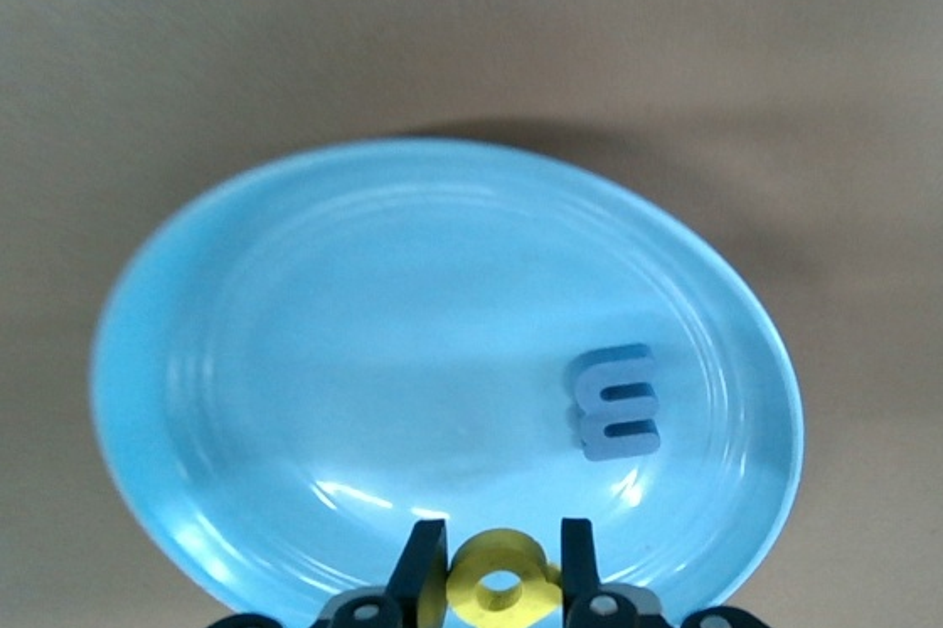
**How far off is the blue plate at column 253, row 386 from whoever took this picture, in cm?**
19.4 cm

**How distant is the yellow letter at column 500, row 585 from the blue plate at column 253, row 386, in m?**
0.096 m

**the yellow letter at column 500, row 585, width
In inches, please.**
0.9 in

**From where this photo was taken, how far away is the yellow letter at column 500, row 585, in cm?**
15.4 cm

